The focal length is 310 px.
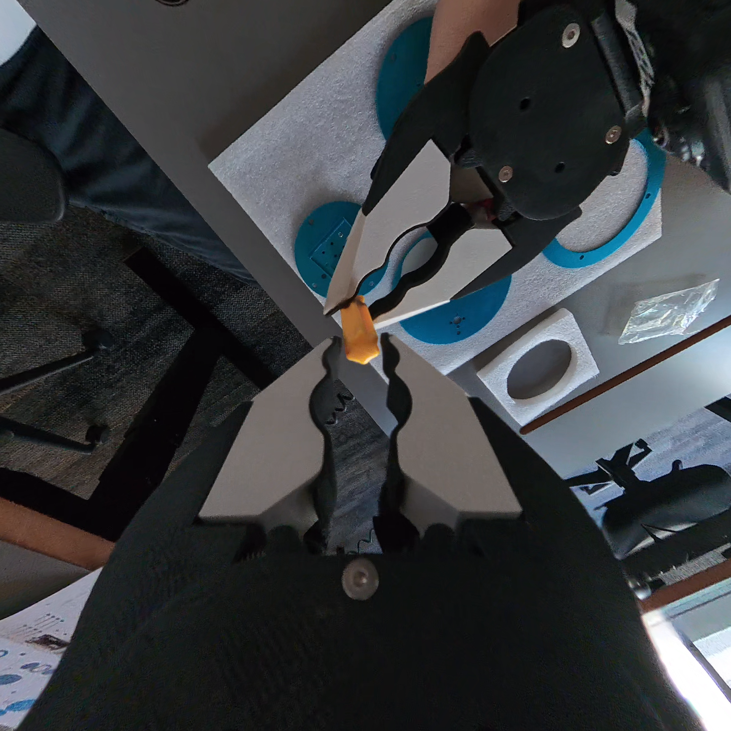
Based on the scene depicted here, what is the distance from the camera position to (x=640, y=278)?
33.6cm

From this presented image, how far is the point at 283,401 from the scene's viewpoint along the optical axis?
0.094 metres

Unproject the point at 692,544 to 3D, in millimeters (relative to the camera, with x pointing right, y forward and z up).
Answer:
(981, 921, -537)

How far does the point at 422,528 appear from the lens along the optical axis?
73 mm

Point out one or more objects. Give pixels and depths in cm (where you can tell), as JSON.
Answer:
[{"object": "foam sheet", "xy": [276, 138], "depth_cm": 21.3}, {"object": "clear plastic bag", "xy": [668, 312]}, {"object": "blue ring", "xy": [640, 205]}]

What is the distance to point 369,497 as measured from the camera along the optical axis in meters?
1.590

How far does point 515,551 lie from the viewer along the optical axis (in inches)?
2.26

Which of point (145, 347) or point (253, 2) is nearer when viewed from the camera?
point (253, 2)

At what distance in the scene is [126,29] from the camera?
6.93 inches

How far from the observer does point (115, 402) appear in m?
1.059

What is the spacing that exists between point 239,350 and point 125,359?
35.5 cm

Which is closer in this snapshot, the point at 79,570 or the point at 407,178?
the point at 407,178

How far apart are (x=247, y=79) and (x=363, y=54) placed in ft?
0.251

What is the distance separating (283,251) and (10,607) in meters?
0.463

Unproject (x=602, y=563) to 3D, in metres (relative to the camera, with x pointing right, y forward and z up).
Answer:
(0.043, 0.056, -0.036)

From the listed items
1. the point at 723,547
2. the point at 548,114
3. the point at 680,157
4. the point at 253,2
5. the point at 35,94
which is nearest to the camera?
the point at 680,157

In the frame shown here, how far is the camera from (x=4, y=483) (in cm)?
30.4

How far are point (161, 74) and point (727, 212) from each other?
20.01 inches
